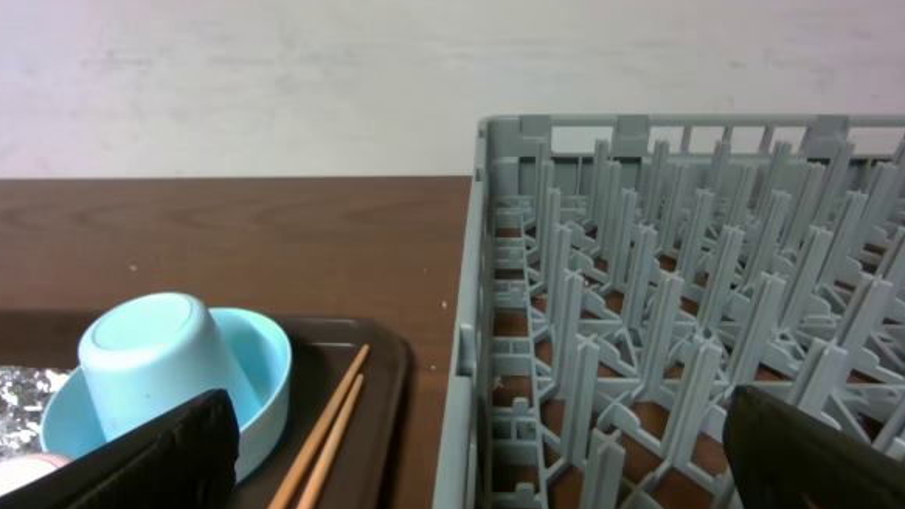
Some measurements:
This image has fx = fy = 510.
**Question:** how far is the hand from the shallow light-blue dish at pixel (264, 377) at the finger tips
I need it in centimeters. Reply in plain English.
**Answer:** From the end effector fingertips to the shallow light-blue dish at pixel (264, 377) it is 24.9 cm.

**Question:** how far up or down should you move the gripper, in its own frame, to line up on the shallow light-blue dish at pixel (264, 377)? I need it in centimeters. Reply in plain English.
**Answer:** For the arm to point straight at the shallow light-blue dish at pixel (264, 377), its up/down shift in the gripper's frame is 12.8 cm down.

